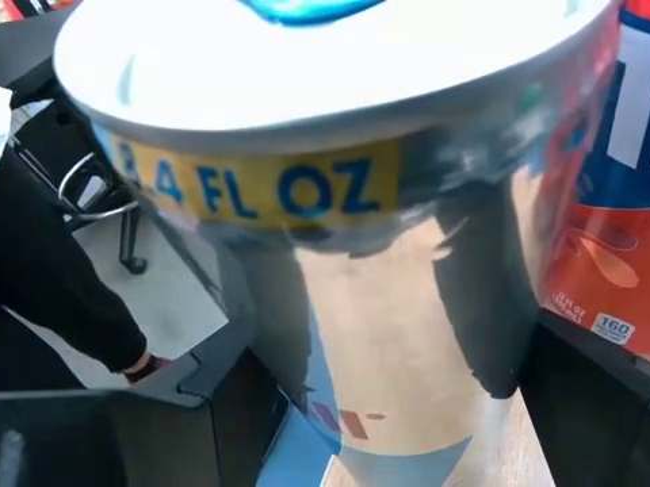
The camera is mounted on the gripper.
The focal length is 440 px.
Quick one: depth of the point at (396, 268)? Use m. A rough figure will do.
0.06
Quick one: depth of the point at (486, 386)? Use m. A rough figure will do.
0.08
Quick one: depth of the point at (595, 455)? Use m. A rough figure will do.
0.07
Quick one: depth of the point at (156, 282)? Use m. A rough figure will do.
1.58
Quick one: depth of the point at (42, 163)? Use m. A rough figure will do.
1.80
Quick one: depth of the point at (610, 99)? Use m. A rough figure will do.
0.09
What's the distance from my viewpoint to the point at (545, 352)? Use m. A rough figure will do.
0.08
